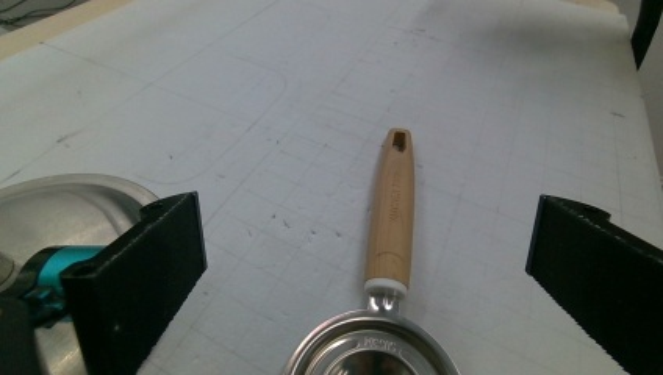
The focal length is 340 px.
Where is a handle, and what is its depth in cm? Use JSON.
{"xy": [393, 217], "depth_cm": 18.0}
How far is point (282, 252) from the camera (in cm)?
18.3
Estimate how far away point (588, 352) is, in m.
0.16
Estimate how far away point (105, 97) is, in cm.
25.7
